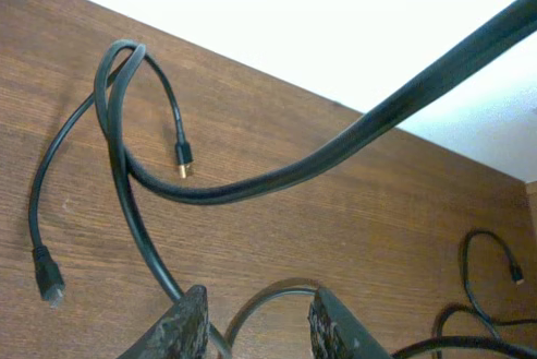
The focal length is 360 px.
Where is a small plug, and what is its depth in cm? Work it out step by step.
Pixel: (183, 151)
Edge pixels: (182, 140), (186, 176)
Size in pixels = √((186 - 182)² + (176 - 140)²) = 36 px
Physical size ≈ 3.4 cm
Distance = focal length × physical size / size in pixels = 360 × 3.4 / 36 = 34.0 cm
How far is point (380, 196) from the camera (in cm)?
45.5
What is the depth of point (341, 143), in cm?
9.5
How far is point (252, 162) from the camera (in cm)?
37.7
